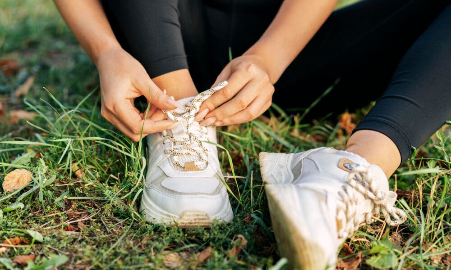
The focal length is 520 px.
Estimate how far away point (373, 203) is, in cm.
58.1
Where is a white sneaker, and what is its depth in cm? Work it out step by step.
Location: (185, 172)
Edges: (184, 227), (188, 97)
Size in pixels = sqrt((188 - 184)^2 + (227 - 97)^2) = 130 px
Actual size: about 15.7 cm
Distance from the camera = focal length * actual size / size in pixels = 520 * 15.7 / 130 = 62.8 cm
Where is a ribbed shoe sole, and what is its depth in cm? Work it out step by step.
Location: (183, 218)
Edges: (140, 212), (232, 218)
Size in pixels = sqrt((232 - 140)^2 + (218 - 212)^2) = 92 px
Actual size: about 10.5 cm
Distance from the camera = focal length * actual size / size in pixels = 520 * 10.5 / 92 = 59.3 cm
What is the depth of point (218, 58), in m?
0.80
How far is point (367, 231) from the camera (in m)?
0.60
